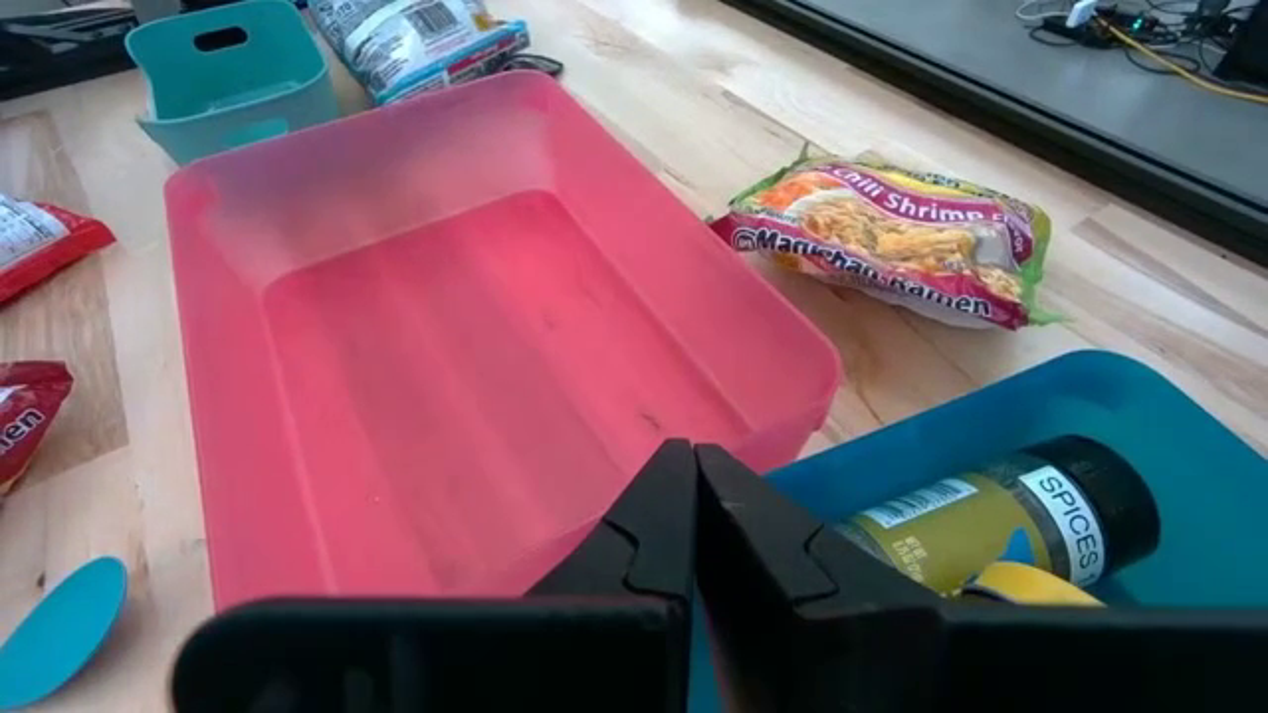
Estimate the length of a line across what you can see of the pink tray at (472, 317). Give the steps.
Real size ~ 19.0 cm
Opposite edges: (194, 418), (749, 270)
Size in pixels = sqrt((749 - 194)**2 + (418 - 270)**2) = 574 px
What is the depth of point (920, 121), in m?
0.421
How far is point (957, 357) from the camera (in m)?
0.290
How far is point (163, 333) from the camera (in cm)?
31.8
